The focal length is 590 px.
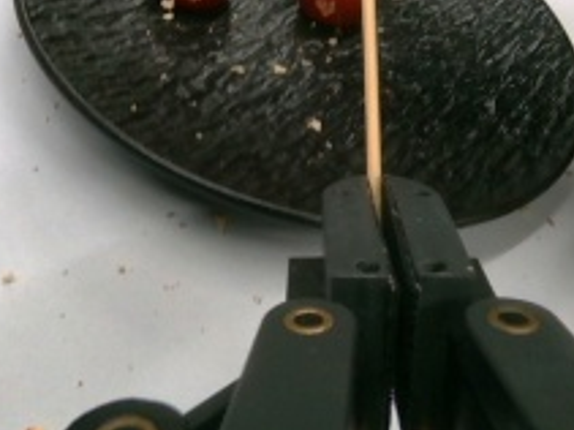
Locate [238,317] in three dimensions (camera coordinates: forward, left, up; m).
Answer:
(0.158, 0.013, -0.027)

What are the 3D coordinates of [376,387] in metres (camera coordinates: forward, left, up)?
(0.080, -0.012, -0.023)

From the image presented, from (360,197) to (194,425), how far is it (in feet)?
0.158

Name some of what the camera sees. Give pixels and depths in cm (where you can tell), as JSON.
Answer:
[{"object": "black round plate", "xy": [474, 72], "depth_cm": 22.5}, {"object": "thin wooden skewer", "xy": [365, 31]}]

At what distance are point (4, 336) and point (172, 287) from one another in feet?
0.134

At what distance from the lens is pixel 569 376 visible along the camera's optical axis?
6.0 cm

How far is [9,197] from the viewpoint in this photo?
164mm

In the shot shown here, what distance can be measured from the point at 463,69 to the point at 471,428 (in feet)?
0.594

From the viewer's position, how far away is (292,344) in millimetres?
68

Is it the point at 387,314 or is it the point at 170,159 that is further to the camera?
the point at 170,159

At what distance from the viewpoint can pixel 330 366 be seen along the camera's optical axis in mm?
64

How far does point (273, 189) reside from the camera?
0.522ft

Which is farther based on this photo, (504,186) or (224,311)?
(504,186)

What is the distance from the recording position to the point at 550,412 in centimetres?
5.5

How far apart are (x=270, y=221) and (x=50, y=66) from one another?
0.075 m

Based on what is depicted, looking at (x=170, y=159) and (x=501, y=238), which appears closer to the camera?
(x=170, y=159)

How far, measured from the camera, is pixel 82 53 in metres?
0.175

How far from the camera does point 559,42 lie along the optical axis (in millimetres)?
233
